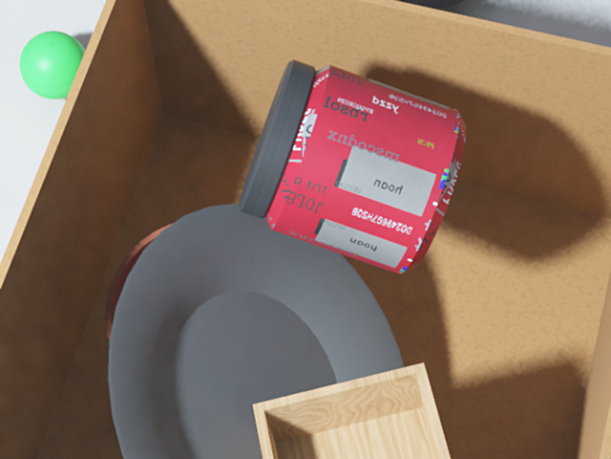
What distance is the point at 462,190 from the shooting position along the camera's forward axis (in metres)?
0.956

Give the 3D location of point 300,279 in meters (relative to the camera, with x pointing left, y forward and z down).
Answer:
(0.003, 0.826, 0.026)

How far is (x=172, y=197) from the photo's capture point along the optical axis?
956 mm

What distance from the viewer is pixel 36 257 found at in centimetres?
79.0

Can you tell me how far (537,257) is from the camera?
93.5 cm

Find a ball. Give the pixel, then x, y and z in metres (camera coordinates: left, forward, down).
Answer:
(51, 63), at (0.156, 0.957, -0.101)

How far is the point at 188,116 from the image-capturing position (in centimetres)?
97.6

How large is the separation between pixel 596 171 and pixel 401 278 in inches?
5.12

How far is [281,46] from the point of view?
2.878 feet

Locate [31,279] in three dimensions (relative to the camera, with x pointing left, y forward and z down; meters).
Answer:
(0.138, 0.791, 0.025)

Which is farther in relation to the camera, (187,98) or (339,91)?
(187,98)

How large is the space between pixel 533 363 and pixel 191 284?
0.233m

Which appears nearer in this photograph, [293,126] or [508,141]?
[293,126]

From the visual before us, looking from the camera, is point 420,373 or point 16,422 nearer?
point 420,373

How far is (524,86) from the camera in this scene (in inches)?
33.33

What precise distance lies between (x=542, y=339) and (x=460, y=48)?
18.7 cm

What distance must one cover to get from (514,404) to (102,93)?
0.956 feet

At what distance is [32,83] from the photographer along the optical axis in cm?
96.5
